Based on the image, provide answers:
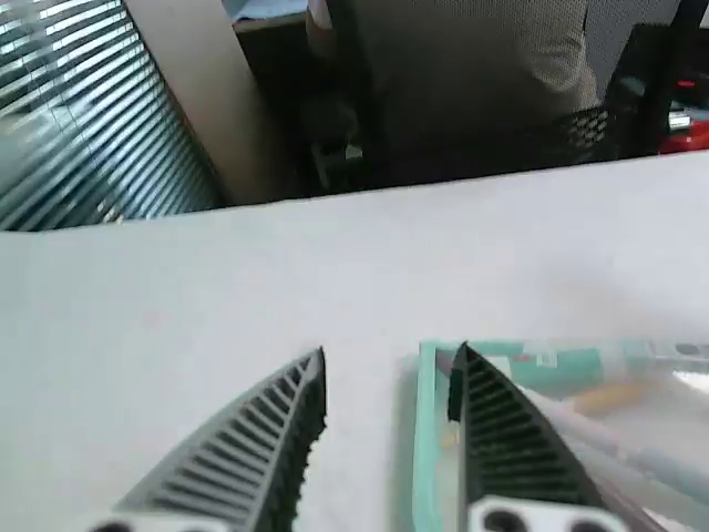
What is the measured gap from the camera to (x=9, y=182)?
2.132 ft

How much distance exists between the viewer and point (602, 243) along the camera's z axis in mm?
377

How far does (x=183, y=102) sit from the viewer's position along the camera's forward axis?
98.3 centimetres

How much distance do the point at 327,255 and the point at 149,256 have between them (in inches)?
6.71

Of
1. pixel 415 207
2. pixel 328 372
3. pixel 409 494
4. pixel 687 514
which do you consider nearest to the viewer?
pixel 687 514

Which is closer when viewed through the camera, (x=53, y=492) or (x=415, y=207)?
(x=53, y=492)

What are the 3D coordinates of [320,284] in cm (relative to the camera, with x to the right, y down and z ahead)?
(-2.8, 1.3, 39.2)

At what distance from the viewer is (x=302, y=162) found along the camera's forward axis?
1.538 m

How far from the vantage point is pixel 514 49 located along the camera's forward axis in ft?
2.221

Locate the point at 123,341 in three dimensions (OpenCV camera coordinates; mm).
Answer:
(-174, 55, 375)

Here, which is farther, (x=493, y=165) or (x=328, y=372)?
(x=493, y=165)

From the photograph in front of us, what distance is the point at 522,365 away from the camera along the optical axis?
0.273 meters

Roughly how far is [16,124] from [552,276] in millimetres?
699

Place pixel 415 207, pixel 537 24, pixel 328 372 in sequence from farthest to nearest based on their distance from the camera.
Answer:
pixel 537 24
pixel 415 207
pixel 328 372

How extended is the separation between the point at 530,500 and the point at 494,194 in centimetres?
39.3

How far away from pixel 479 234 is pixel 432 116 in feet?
1.296

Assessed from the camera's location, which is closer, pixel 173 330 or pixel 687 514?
pixel 687 514

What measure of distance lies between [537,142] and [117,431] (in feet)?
2.092

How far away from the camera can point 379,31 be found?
672mm

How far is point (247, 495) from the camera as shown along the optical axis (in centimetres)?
8.6

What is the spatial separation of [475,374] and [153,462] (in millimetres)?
239

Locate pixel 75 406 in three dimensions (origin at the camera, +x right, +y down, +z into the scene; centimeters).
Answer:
(-18.6, 9.2, 33.3)

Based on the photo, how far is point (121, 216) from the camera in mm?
843
